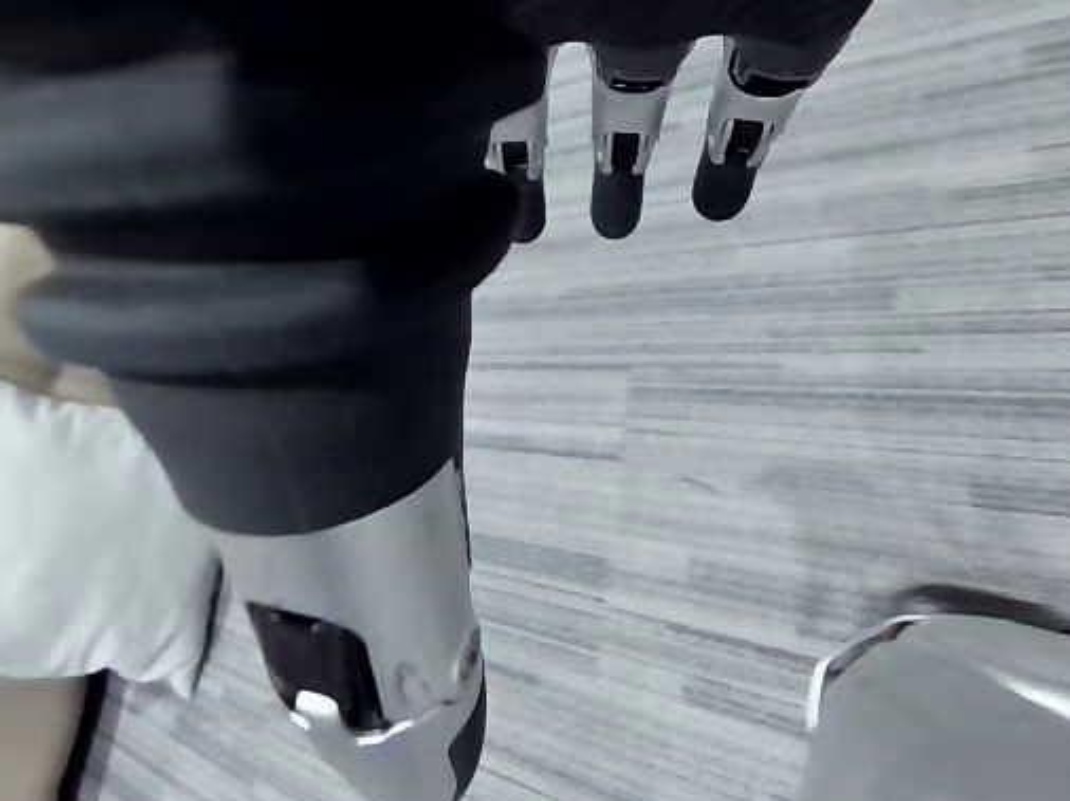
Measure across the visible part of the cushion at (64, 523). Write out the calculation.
Physical size ≈ 36.7 cm
Opposite edges: (28, 677), (93, 406)
Size in the image = √((93 − 28)² + (677 − 406)²) = 279 px
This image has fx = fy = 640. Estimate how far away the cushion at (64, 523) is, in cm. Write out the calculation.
Distance from the camera = focal length × physical size ÷ size in the image = 640 × 36.7 ÷ 279 = 84.2 cm
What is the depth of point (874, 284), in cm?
61.7
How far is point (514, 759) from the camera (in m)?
0.687
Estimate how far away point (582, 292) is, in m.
0.807
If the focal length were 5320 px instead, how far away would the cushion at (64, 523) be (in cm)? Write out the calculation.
Distance from the camera = focal length × physical size ÷ size in the image = 5320 × 36.7 ÷ 279 = 699.8 cm
